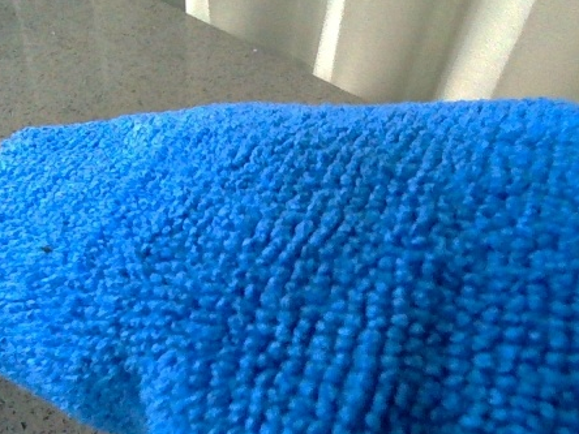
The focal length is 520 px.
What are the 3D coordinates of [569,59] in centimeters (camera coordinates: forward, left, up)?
(42.6, -23.8, 13.5)

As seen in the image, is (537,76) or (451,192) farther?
(537,76)

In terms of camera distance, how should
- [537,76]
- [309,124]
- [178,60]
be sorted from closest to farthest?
[309,124], [537,76], [178,60]

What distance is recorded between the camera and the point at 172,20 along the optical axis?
1.979ft

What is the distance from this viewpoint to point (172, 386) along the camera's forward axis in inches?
2.59

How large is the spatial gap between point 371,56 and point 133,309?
502 millimetres

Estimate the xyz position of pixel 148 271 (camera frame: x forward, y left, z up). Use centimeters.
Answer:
(7.4, 2.0, -0.8)

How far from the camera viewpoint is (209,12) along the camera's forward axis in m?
0.594

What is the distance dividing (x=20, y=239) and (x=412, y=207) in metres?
0.066

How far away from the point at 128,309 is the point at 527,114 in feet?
0.205

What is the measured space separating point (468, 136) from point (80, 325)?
61 mm

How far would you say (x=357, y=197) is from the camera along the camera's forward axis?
69mm

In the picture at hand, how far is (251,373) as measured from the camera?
0.201 ft

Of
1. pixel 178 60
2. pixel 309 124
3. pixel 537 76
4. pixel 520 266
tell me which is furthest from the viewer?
pixel 178 60

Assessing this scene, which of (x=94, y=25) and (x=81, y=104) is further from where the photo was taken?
(x=94, y=25)

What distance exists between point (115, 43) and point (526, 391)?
576 mm

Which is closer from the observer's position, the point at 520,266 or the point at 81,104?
the point at 520,266

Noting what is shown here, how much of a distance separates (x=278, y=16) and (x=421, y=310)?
575mm

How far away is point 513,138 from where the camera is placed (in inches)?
2.73

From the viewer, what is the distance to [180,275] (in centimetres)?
7.1

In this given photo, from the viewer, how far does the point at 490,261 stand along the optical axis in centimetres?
6.0

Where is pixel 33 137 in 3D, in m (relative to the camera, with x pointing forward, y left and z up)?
(0.112, 0.052, 0.016)

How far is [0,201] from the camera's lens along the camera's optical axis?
100 millimetres
